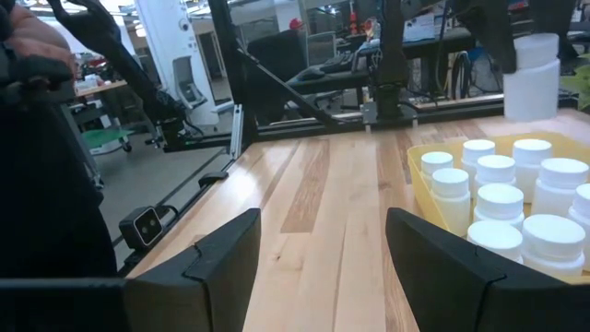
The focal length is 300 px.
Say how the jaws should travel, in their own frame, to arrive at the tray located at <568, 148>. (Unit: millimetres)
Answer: right 317 millimetres, then down 48 millimetres, then forward 249 millimetres
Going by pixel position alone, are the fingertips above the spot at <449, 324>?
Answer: yes
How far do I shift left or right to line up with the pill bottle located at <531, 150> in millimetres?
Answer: right 257 millimetres
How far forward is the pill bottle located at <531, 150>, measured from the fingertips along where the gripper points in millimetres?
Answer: ~228 millimetres
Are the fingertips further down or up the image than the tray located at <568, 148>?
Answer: down
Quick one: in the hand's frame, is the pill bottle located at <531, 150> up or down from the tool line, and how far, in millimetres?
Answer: down 45 millimetres
